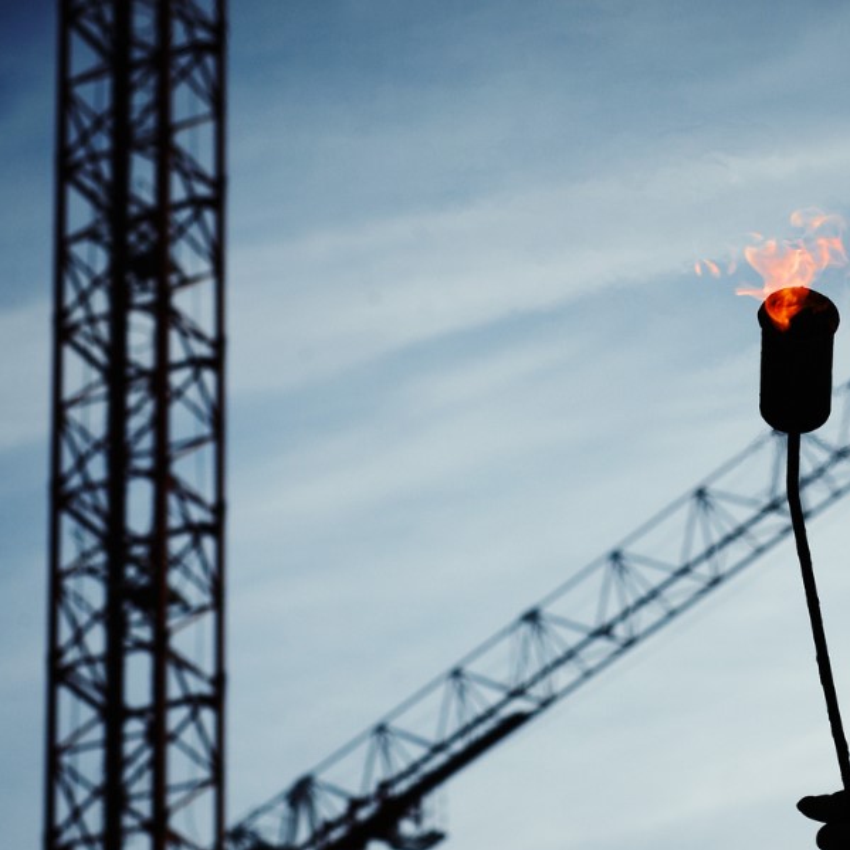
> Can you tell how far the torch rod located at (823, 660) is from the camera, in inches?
102.4 inches
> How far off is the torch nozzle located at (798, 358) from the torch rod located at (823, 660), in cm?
39.7 centimeters
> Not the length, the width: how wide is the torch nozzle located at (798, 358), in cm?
6.0 centimeters
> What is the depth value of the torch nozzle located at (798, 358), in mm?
2319 millimeters
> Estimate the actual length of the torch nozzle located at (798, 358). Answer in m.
0.128 meters
